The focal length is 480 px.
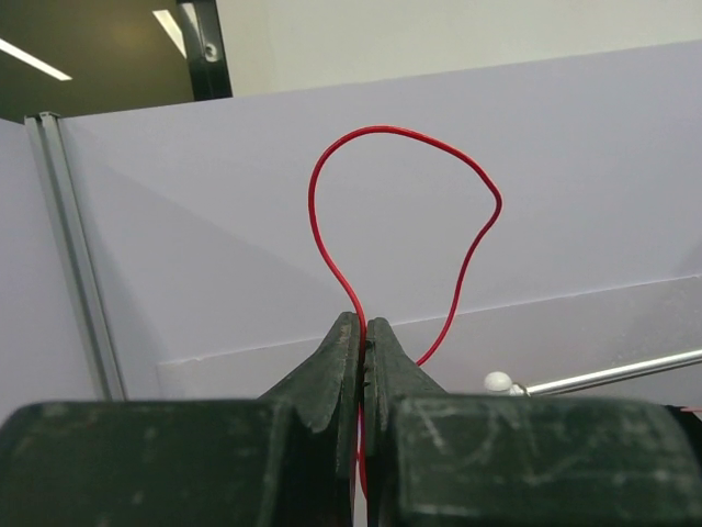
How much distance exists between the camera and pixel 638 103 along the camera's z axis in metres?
0.671

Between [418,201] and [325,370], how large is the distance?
598mm

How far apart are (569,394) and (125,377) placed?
0.599 metres

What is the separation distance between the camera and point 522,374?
0.748 metres

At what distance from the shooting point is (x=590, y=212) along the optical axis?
0.701m

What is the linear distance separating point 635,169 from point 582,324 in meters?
0.249

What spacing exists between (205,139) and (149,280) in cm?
20.8

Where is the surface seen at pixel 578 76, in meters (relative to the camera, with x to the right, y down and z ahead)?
(0.321, -0.263, 0.654)

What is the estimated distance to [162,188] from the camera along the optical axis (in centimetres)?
63.7

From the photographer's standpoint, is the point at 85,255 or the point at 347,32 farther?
the point at 347,32

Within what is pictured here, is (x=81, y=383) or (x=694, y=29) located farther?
(x=694, y=29)

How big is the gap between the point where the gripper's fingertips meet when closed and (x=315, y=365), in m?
0.050

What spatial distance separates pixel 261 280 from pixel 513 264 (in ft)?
1.229

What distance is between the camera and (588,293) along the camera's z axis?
729 mm

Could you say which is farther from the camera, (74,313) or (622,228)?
(622,228)

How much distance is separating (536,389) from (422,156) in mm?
339

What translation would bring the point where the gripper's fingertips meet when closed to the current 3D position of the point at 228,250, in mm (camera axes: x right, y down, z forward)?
(-172, -36, 516)

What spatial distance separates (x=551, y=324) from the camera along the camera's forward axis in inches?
28.91

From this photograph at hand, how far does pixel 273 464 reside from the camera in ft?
0.112

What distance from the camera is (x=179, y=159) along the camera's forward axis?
631mm

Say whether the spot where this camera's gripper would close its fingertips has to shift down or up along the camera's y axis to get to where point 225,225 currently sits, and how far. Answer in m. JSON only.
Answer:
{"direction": "up", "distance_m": 0.071}

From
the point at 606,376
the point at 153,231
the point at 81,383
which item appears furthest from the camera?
the point at 153,231

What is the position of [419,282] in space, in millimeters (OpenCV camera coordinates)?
(102, 29, 703)

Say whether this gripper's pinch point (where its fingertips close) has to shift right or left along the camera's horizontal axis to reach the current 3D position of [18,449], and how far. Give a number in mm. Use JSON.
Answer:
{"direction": "left", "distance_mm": 26}

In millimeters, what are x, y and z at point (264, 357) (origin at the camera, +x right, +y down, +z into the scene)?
(-125, 137, 697)

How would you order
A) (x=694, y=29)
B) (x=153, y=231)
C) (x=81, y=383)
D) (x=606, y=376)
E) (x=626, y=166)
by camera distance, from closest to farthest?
(x=606, y=376)
(x=81, y=383)
(x=153, y=231)
(x=626, y=166)
(x=694, y=29)

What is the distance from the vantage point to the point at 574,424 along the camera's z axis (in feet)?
0.108
